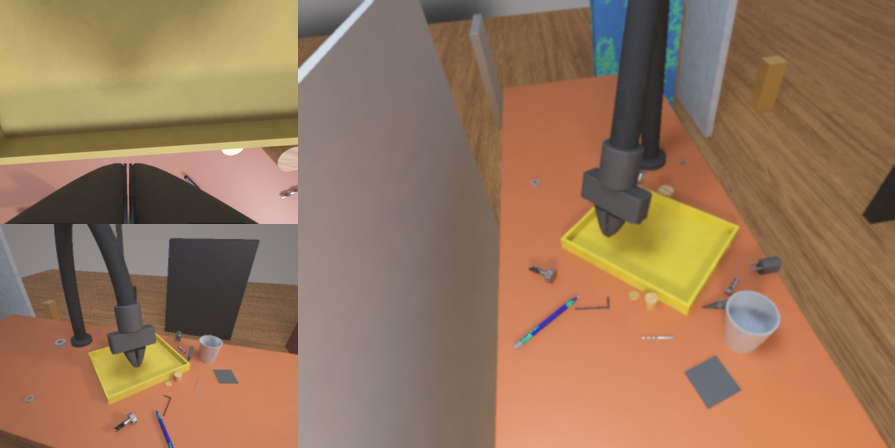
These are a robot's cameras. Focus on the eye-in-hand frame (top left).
<question>left or right to line up w/ the cylinder located at (288, 156)? Reply in plain English.</question>
<answer>Right, judging by the image.</answer>
<question>How far is the cylinder located at (288, 156) from where the picture was taken? Reply in plain English.</question>
<answer>Its depth is about 17.2 centimetres.</answer>
